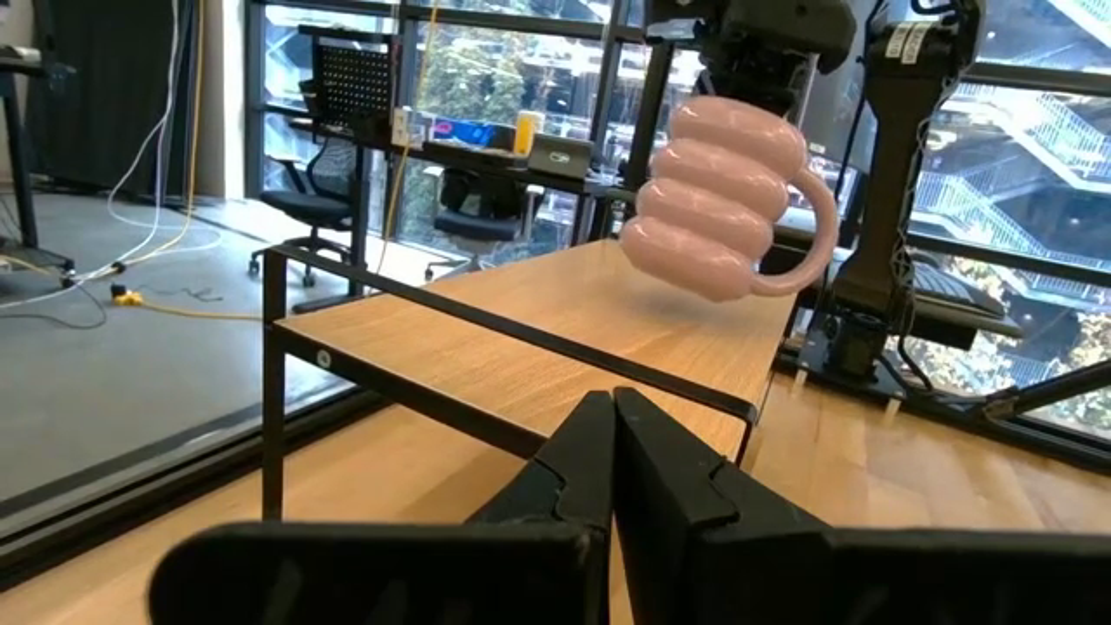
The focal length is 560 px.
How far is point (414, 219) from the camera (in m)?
3.092
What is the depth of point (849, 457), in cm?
53.5
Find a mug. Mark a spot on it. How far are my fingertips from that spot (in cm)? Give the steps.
Where the fingertips would meet: at (612, 417), depth: about 11.0 cm
Mug: at (712, 200), depth: about 30.2 cm
Forward = object depth - fingertip depth = 30.2 - 11.0 = 19.2 cm
Right of the fingertips: about 7.2 cm
Down from the fingertips: about -8.3 cm
Total distance = sqrt(forward^2 + right^2 + down^2) = sqrt(19.2^2 + 7.2^2 + (-8.3)^2) = 22.1 cm
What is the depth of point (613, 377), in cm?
24.8
